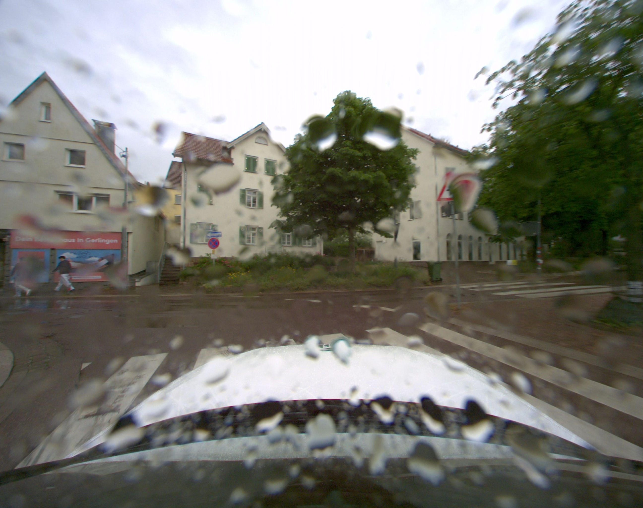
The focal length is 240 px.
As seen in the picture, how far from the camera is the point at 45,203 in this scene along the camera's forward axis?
13.1m

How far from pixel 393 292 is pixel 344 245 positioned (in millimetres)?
12293

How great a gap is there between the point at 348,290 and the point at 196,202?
12.0m

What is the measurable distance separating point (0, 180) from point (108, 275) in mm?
6782

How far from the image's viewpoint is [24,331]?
5.46 metres

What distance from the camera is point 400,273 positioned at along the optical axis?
484 inches

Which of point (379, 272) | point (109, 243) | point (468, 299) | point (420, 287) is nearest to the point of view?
point (468, 299)

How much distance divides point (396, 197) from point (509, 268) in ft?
33.7

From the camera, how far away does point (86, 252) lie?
44.9ft

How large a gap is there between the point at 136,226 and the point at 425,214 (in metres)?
21.8

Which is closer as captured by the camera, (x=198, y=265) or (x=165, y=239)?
(x=198, y=265)

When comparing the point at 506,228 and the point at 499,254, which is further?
the point at 499,254

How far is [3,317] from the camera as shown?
41.0ft

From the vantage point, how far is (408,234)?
897 inches

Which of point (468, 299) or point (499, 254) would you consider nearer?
point (468, 299)

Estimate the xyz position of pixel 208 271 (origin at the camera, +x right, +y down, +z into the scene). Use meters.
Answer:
(-6.93, 1.10, 14.12)

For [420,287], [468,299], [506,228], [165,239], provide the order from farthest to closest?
[165,239] > [506,228] > [420,287] > [468,299]

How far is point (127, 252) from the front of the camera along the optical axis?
14.2m

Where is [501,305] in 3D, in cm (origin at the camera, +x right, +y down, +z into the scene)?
(454, 136, 623)

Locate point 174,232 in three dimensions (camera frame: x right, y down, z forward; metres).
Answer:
(-15.93, -2.13, 25.24)

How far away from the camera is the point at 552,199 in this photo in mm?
6359

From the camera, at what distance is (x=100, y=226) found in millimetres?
13820

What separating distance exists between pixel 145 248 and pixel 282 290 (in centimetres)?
1309
